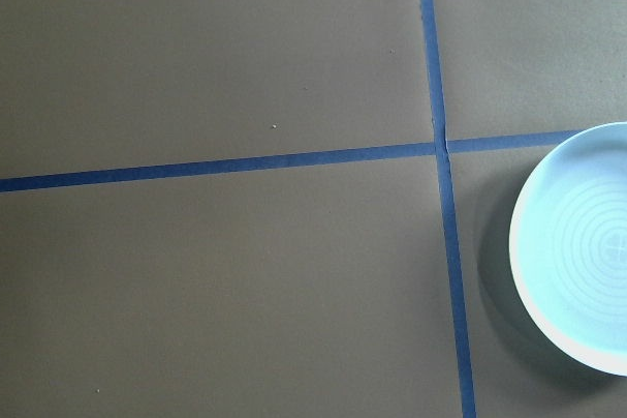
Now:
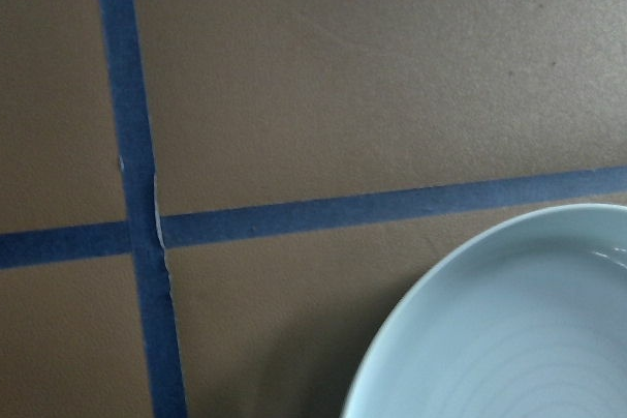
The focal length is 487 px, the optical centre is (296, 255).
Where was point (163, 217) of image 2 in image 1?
[448, 141]
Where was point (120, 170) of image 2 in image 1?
[432, 122]
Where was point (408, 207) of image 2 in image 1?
[552, 139]
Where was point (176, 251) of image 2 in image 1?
[453, 154]
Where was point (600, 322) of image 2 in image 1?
out of view
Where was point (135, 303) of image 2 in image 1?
[436, 174]
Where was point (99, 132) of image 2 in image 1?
[425, 108]
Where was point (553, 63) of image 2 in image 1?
out of view
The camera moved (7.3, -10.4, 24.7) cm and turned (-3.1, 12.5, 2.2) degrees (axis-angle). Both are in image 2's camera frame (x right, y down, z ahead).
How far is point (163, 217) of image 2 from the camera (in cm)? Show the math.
Match in image 1: (448, 141)
Lens distortion: small
Corrected for the turn = (448, 141) rotated by (3.1, -12.5, -2.2) degrees = (334, 114)
Parallax in x = 334 - 163 = 171 px
Pixels from centre = 334 - 296 = 38 px
Depth = (focal length · move right - pixels from centre · move ahead) / parallax = (487 · 7.3 - 38 · 24.7) / 171 = (3555.1 - 938.6) / 171 = 2616.5 / 171 = 15.3 cm
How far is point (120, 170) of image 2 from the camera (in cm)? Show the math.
Match in image 1: (432, 122)
Lens distortion: small
Corrected for the turn = (432, 122) rotated by (3.1, -12.5, -2.2) degrees = (318, 95)
Parallax in x = 318 - 120 = 198 px
Pixels from centre = 318 - 296 = 22 px
Depth = (focal length · move right - pixels from centre · move ahead) / parallax = (487 · 7.3 - 22 · 24.7) / 198 = (3555.1 - 543.4) / 198 = 3011.7 / 198 = 15.2 cm
